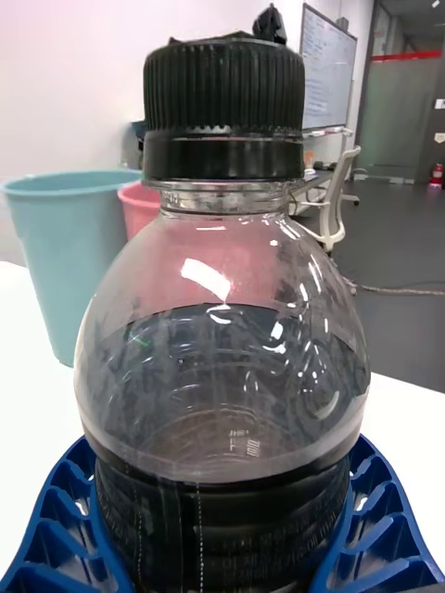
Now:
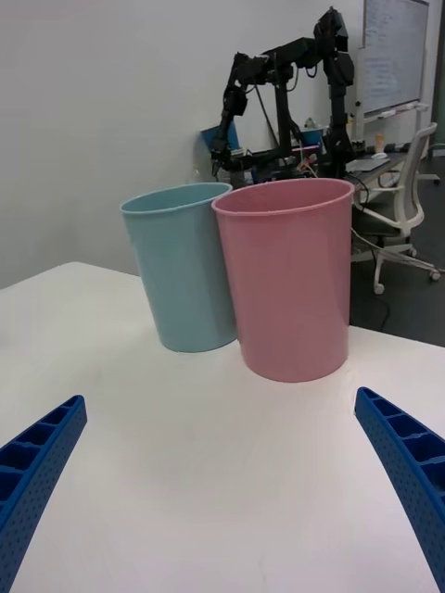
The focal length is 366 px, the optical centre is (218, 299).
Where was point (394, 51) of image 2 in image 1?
[326, 76]
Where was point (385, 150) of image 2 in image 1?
[314, 167]
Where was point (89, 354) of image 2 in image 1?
out of view
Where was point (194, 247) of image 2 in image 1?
[95, 243]
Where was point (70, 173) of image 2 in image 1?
out of view
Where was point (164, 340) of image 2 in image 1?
[57, 352]
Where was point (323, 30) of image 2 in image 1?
[262, 27]
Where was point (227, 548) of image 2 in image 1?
out of view
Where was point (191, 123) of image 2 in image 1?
[122, 112]
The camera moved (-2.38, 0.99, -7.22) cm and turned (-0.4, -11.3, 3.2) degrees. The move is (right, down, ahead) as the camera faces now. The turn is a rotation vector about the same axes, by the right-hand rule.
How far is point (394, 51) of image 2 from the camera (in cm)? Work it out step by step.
In image 1: (326, 76)
Lens distortion: too large to triangulate
Depth ≈ 321.0 cm
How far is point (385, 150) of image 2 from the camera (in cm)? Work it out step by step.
In image 1: (314, 167)
Lens distortion: small
With the camera's turn undone = (314, 167) rotated by (0.4, 11.3, -3.2) degrees = (388, 147)
Disparity in x = 388 − 385 = 3 px, too small to triangulate
Depth ≈ 266.1 cm
